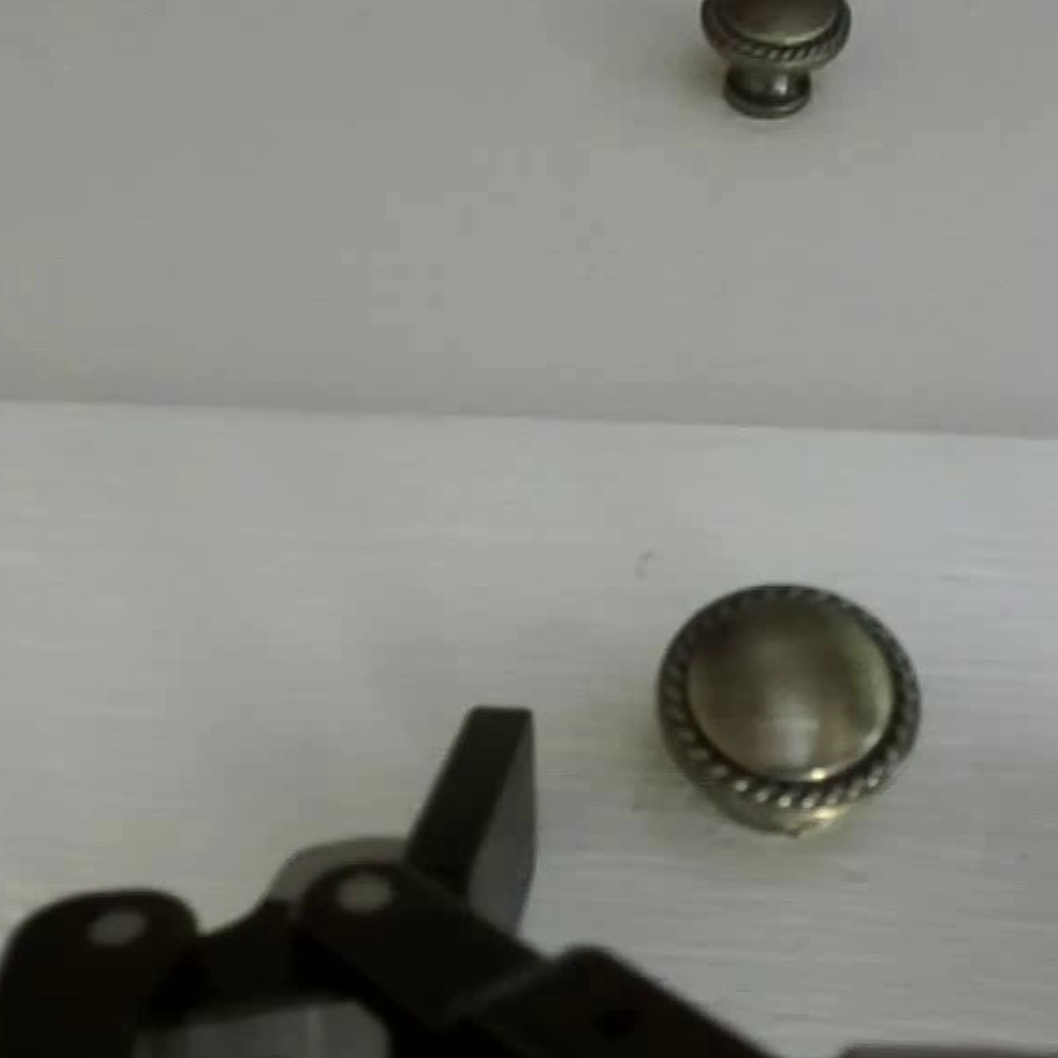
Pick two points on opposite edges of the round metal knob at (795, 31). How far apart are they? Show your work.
Actual size ~ 2.5 cm
Endpoints: (724, 56), (848, 14)
Size in pixels = sqrt((848 - 724)**2 + (56 - 14)**2) = 131 px
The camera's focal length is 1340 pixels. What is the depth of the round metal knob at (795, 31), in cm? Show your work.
Distance from the camera = focal length * actual size / size in pixels = 1340 * 2.5 / 131 = 25.6 cm
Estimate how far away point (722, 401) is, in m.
0.224
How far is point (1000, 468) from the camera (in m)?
0.201
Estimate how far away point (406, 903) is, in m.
0.112
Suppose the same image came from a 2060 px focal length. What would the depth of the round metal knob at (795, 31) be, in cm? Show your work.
Distance from the camera = focal length * actual size / size in pixels = 2060 * 2.5 / 131 = 39.3 cm
